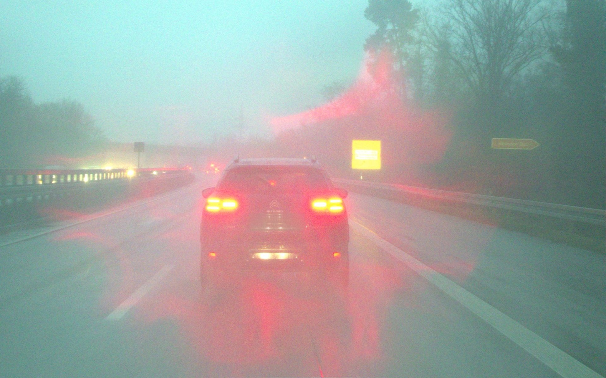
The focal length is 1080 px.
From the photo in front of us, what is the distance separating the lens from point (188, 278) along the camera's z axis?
11829mm

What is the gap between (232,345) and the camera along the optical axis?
38.4ft

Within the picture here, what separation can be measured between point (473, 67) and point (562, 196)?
16.2 feet

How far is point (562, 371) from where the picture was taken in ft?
27.5

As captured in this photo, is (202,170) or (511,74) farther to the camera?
(511,74)

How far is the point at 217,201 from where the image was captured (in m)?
11.9

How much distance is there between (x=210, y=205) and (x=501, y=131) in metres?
23.9

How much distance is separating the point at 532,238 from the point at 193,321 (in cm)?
2417

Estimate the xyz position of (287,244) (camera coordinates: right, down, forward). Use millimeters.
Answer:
(-153, 647, 11810)

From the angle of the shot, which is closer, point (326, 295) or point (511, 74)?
point (326, 295)

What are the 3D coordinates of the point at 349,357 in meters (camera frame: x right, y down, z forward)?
(0.54, 1.90, 11.97)

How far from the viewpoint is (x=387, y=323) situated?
38.7 ft

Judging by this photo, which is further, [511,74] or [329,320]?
[511,74]

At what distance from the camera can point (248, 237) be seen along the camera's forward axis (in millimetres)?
11770

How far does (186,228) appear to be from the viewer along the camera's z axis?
1193 centimetres

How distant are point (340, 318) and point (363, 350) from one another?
0.42 metres

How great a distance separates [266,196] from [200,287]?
1230mm

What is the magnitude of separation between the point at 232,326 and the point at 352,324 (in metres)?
1.32

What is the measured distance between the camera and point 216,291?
11.9m

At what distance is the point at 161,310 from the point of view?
11676mm

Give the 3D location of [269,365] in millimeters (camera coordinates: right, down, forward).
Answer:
(-341, 1932, 11651)
